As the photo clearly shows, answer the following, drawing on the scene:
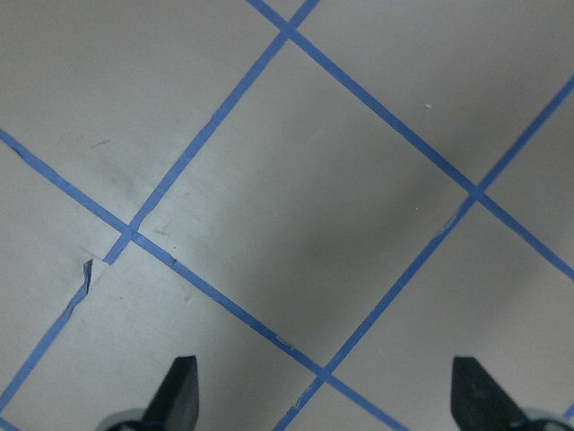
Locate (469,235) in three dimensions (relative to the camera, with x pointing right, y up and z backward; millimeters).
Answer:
(180, -21, -419)

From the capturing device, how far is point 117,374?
422 mm

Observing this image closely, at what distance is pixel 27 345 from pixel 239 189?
0.869 ft

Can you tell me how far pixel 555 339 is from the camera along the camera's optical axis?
1.435 feet

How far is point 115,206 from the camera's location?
40.1 cm

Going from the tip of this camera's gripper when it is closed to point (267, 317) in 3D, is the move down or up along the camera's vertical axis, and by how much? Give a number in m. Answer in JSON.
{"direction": "down", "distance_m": 0.046}

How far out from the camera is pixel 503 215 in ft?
1.370

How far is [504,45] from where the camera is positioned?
1.300 feet

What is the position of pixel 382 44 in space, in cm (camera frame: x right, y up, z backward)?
(8.7, 16.1, -39.2)

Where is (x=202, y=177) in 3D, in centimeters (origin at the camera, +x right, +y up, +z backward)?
(-8.6, 3.6, -40.1)

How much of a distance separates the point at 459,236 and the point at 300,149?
0.182 m

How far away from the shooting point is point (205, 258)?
1.347 feet

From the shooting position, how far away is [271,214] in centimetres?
40.8

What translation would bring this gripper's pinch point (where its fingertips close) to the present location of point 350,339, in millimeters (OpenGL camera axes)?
(49, -70, -267)

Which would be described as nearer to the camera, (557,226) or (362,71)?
(362,71)

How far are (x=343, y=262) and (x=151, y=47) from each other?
275 millimetres

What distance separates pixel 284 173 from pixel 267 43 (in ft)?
0.400

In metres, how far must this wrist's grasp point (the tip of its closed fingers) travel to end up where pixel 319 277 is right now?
0.258

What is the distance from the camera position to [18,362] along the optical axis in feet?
1.366

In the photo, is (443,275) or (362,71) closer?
(362,71)

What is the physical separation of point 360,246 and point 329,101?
0.145 meters

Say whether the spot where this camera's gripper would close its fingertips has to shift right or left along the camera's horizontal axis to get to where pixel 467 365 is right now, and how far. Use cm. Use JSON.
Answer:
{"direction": "right", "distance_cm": 4.6}

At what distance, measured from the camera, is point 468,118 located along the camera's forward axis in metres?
0.404

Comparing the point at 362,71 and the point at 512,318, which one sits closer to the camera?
the point at 362,71

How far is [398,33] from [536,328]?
33.3 cm
